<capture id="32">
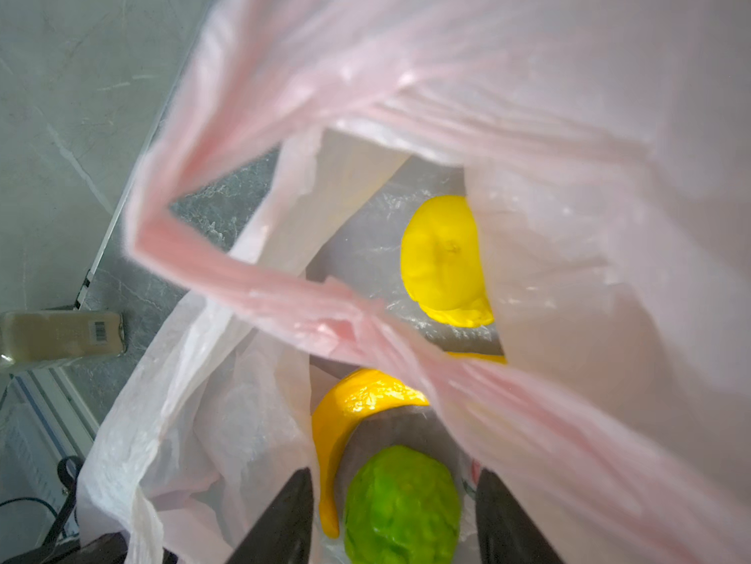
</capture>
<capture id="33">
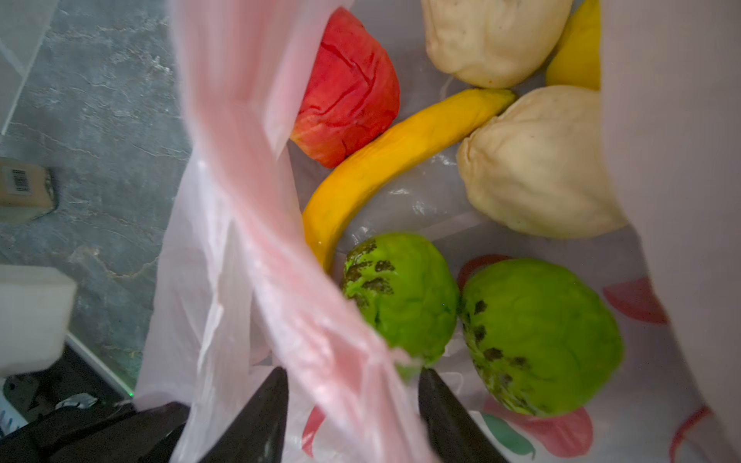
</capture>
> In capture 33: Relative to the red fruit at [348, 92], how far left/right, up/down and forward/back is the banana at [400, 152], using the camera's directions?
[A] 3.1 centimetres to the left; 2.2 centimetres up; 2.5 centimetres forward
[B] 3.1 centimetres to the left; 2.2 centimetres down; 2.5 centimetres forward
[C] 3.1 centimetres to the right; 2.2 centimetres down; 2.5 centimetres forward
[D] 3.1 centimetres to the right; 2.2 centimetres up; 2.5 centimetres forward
[C] 3.1 centimetres to the right; 2.2 centimetres down; 2.5 centimetres forward
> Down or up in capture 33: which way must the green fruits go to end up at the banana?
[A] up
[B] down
[A] up
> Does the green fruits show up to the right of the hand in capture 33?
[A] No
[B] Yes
[B] Yes
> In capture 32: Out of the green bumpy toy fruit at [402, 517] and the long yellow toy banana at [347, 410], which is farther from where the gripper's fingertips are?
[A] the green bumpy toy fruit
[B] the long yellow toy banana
[B] the long yellow toy banana
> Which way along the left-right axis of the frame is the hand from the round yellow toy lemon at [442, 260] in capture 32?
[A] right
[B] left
[B] left
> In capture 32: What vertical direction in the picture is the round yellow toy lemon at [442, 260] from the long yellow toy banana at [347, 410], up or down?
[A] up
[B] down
[A] up
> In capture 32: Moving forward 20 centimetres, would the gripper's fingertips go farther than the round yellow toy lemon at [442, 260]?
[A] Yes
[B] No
[A] Yes
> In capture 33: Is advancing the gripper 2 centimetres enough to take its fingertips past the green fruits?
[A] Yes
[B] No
[B] No
